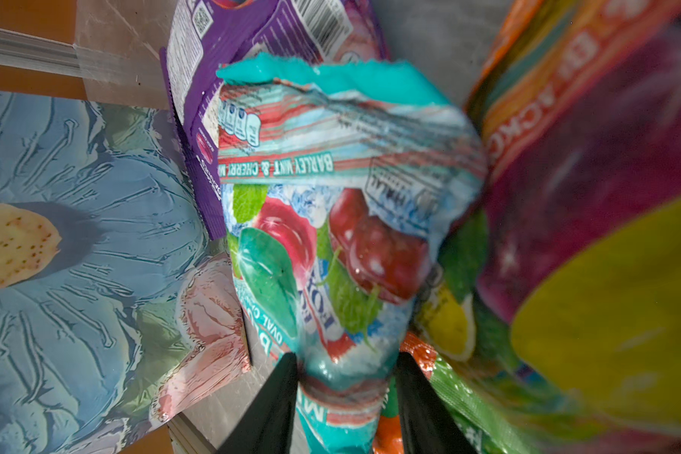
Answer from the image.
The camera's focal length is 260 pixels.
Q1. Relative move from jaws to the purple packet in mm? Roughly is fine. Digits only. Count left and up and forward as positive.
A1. 58, 108, 89

